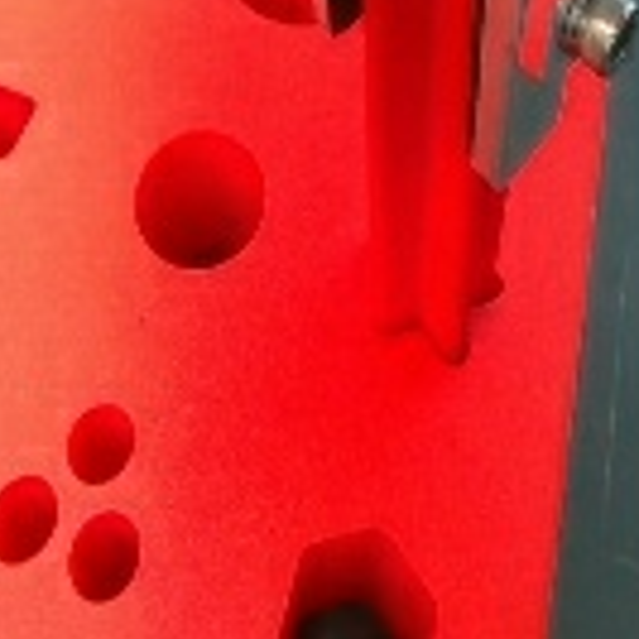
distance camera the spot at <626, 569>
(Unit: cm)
About 22.6 centimeters from the camera.
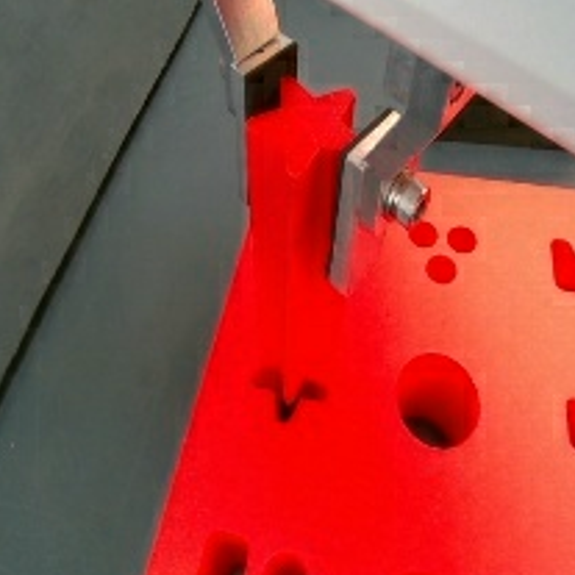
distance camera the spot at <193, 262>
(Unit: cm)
About 31.2 centimeters from the camera.
